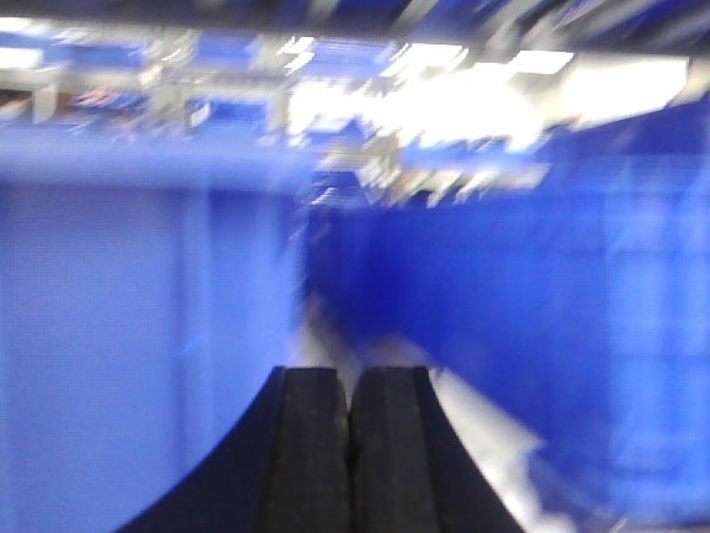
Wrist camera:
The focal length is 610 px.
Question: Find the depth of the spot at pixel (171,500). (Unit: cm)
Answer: Maybe 7.4 centimetres.

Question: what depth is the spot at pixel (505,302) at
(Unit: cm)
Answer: Somewhere near 43.1 centimetres.

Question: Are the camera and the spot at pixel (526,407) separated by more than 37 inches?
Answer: no

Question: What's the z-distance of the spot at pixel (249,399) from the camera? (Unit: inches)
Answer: Maybe 9.4 inches.

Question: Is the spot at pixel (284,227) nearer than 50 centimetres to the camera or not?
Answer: yes

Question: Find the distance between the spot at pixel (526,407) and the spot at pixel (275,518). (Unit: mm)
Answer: 344 millimetres

